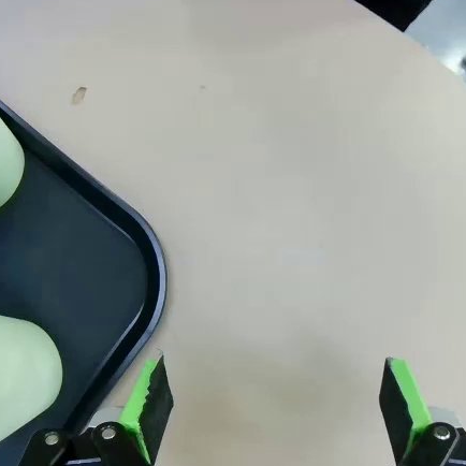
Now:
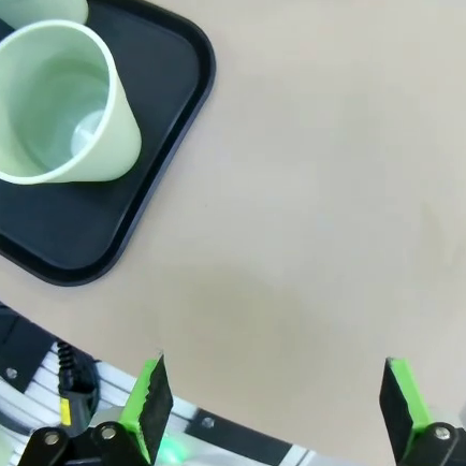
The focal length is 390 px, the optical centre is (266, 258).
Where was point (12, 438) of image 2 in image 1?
out of view
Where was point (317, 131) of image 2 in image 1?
[302, 399]
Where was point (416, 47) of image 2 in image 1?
[458, 267]
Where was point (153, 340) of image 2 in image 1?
out of view
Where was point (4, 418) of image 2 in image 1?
out of view
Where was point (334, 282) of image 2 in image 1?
out of view
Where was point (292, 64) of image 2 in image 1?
[280, 299]
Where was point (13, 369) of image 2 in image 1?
out of view
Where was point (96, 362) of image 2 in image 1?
out of view
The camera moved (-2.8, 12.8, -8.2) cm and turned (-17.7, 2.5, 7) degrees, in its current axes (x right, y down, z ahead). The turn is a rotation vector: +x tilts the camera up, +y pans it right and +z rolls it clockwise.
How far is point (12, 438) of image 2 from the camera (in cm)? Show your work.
Same point in image 1: out of view, so can't triangulate
Estimated depth ~ 47.0 cm
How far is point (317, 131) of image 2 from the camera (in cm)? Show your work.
Same point in image 1: (302, 399)
Lens distortion: too large to triangulate
Estimated depth ~ 34.4 cm
